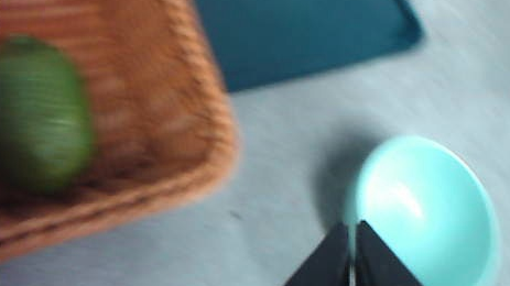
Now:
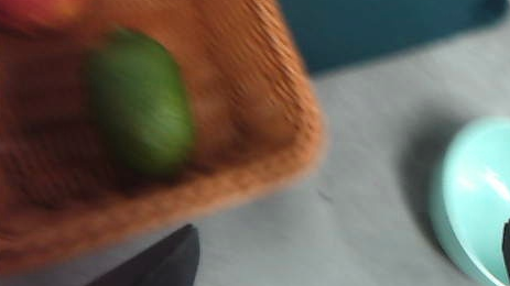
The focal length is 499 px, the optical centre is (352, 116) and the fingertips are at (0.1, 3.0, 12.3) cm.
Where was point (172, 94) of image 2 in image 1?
[70, 105]
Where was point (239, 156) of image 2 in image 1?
[143, 173]
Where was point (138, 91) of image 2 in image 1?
[30, 101]
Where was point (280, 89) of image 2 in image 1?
[192, 104]
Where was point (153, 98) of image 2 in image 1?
[48, 109]
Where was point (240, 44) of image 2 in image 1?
[150, 55]
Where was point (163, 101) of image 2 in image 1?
[59, 113]
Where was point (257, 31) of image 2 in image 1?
[169, 42]
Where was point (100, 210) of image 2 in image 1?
out of view
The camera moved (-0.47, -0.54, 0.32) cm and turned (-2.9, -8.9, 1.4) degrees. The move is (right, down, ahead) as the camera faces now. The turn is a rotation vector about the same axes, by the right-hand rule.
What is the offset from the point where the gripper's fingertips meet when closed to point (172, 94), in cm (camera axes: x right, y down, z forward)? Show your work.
Match in image 1: (70, 105)
Lens distortion: small
With the camera's turn undone = (70, 105) rotated by (2.9, 8.9, -1.4) degrees = (164, 87)
Disparity in x = 164 - 172 = -8 px, too small to triangulate
Depth by eye ≈ 27.3 cm
Right of the camera = (x - centre x) × depth / focal length = (172 - 352) × 27.3 / 499 = -9.8 cm
Down from the camera = (y - centre y) × depth / focal length = (94 - 116) × 27.3 / 499 = -1.2 cm
Offset = (right, down, depth) - fingertips = (-9.8, -1.2, 27.3) - (0.1, 3.0, 12.3) = (-9.9, -4.2, 15.0) cm
Between the fingers? no
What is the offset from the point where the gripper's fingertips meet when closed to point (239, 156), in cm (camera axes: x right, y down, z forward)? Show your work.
Match in image 1: (143, 173)
Lens distortion: small
With the camera's turn undone = (143, 173) rotated by (2.9, 8.9, -1.4) degrees = (231, 149)
Disparity in x = 231 - 239 = -8 px, too small to triangulate
Depth by eye ≈ 32.1 cm
Right of the camera = (x - centre x) × depth / focal length = (239 - 352) × 32.1 / 499 = -7.3 cm
Down from the camera = (y - centre y) × depth / focal length = (156 - 116) × 32.1 / 499 = 2.6 cm
Offset = (right, down, depth) - fingertips = (-7.3, 2.6, 32.1) - (0.1, 3.0, 12.3) = (-7.4, -0.4, 19.8) cm
Between the fingers? no
